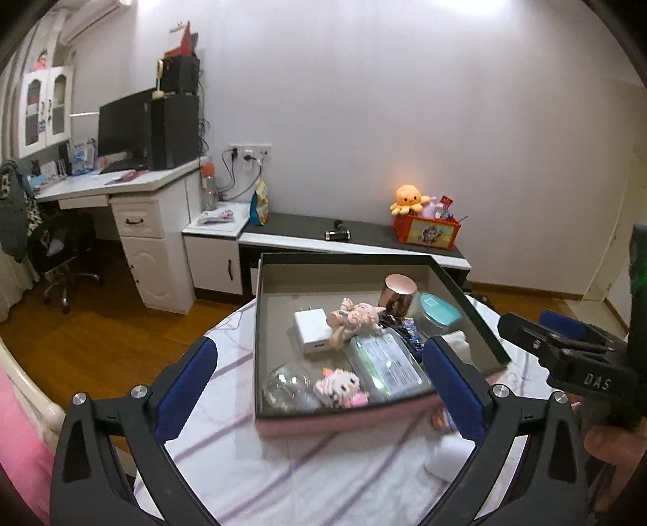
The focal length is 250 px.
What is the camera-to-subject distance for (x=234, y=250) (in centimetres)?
112.0

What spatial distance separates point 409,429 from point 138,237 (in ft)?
3.914

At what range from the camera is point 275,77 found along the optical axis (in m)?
0.994

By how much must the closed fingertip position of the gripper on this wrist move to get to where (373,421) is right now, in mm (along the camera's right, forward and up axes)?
(52, 65, -109)

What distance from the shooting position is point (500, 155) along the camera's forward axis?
3.635 feet

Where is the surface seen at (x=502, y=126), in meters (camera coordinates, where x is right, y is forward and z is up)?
(1.113, 1.004, 0.845)

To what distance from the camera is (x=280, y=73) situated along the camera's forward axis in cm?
98.2

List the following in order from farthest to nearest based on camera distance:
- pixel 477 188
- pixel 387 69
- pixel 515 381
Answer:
pixel 477 188 → pixel 387 69 → pixel 515 381

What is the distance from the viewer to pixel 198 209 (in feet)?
4.003

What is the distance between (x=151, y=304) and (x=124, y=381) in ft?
1.600

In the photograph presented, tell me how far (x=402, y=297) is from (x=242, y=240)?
3.065ft

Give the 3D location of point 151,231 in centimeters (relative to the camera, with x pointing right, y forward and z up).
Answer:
(-72.4, 90.7, 15.3)

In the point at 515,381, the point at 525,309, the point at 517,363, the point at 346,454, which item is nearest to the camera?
the point at 346,454

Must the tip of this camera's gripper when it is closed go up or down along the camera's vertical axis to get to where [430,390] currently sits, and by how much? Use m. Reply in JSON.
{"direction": "down", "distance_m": 0.075}

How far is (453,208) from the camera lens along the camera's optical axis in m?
1.331

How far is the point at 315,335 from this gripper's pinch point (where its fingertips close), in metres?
0.148

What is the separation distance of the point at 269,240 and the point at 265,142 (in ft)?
1.823

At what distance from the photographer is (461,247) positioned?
1.460 metres

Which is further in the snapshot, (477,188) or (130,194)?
(477,188)

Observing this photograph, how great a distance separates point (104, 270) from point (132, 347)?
34.79 inches

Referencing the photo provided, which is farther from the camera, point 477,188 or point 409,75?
point 477,188

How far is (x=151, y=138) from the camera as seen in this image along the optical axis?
0.849m

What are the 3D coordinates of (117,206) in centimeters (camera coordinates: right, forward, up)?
(-89.8, 82.9, 26.8)

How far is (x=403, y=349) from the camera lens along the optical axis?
251 millimetres

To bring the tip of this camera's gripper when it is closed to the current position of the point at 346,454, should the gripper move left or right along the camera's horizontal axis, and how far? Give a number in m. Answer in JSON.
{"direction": "right", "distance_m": 0.027}

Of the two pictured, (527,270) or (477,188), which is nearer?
(477,188)

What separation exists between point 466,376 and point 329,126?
1310 mm
